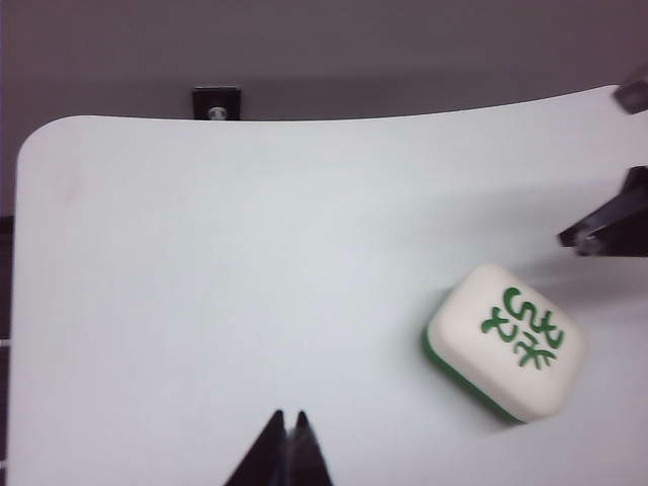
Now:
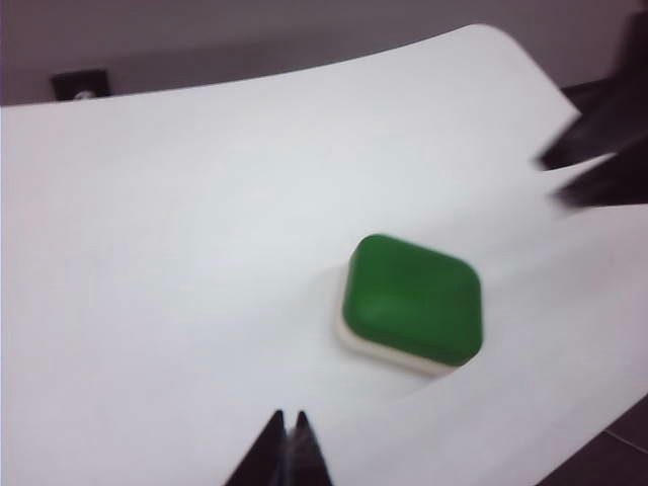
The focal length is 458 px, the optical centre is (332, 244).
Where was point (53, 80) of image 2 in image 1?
[193, 94]
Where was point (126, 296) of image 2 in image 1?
[241, 309]
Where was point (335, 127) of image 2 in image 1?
[456, 174]
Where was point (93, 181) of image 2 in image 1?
[228, 197]
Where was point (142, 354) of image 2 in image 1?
[247, 368]
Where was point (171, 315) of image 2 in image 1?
[278, 335]
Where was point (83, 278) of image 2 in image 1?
[207, 286]
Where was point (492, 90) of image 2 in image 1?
[627, 156]
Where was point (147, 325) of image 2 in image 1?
[256, 340]
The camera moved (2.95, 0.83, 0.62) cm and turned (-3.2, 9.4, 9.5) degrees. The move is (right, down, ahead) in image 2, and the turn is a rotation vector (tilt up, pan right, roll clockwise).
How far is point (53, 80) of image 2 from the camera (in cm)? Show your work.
In image 1: (193, 94)
Lens distortion: small
With the camera's turn undone = (193, 94) rotated by (3.2, -9.4, -9.5) degrees = (74, 87)
Parallax in x = 74 − 53 = 21 px
Pixels from centre = 74 − 332 = -258 px
Depth = (focal length × move right − pixels from centre × move ahead) ÷ parallax = (458 × 2.95 − (-258) × 0.62) ÷ 21 = (1351.1 − (-159.96)) ÷ 21 = 1511.06 ÷ 21 = 72.0 cm
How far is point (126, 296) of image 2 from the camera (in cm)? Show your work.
In image 1: (241, 309)
Lens distortion: small
With the camera's turn undone = (241, 309) rotated by (3.2, -9.4, -9.5) degrees = (171, 307)
Parallax in x = 171 − 126 = 45 px
Pixels from centre = 171 − 332 = -161 px
Depth = (focal length × move right − pixels from centre × move ahead) ÷ parallax = (458 × 2.95 − (-161) × 0.62) ÷ 45 = (1351.1 − (-99.82)) ÷ 45 = 1450.92 ÷ 45 = 32.2 cm
